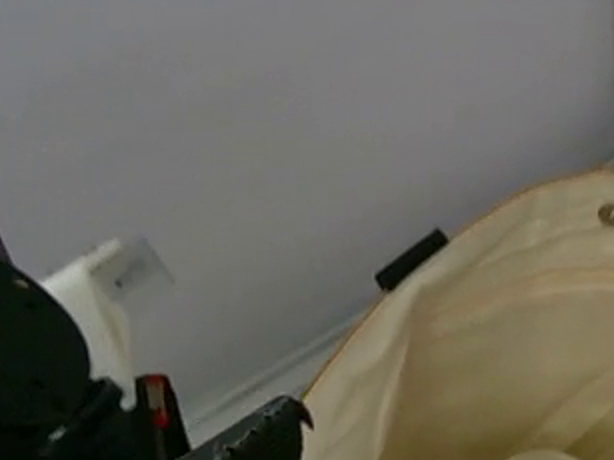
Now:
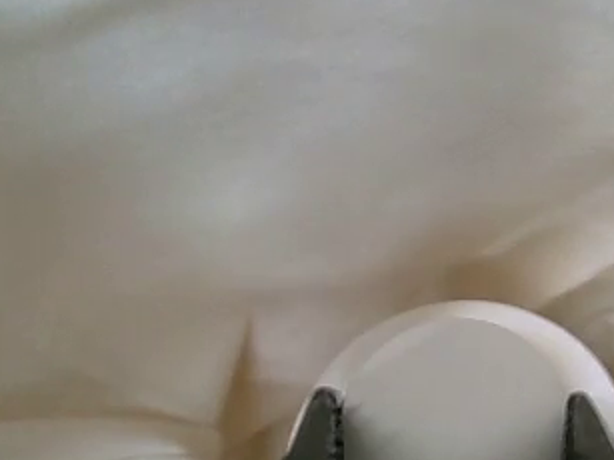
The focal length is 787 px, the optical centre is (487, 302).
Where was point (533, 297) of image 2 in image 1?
[559, 454]
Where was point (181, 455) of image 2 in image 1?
out of view
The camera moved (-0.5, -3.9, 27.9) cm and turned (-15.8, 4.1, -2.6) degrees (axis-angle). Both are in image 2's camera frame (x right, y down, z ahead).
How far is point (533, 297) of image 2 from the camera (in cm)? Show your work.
Match in image 1: (559, 454)
Lens distortion: small
Corrected for the turn = (559, 454) rotated by (15.8, -4.1, 2.6) degrees = (500, 237)
Parallax in y = 237 - 297 = -60 px
Pixels from centre = 237 - 302 = -65 px
Depth = (focal length * move down - pixels from centre * move ahead) / parallax = (787 * (-3.9) - (-65) * 27.9) / (-60) = (-3069.3 - (-1813.5)) / (-60) = -1255.8 / (-60) = 20.9 cm
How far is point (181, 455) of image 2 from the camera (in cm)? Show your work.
Match in image 1: out of view, so can't triangulate
Depth ~ 19.8 cm
